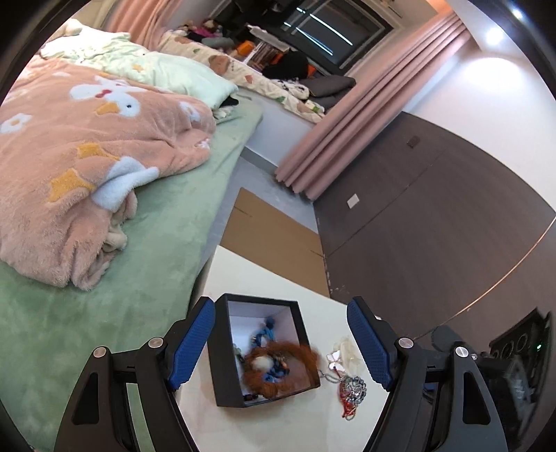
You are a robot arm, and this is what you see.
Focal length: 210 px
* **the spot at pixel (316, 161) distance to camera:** 1.5 metres.
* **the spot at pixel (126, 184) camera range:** 0.2 metres.
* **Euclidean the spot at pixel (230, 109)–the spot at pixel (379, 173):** 1.0 metres.
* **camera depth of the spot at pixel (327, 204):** 1.7 metres.
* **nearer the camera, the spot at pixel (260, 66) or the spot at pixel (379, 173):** The spot at pixel (379, 173).
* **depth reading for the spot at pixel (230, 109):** 0.7 metres.
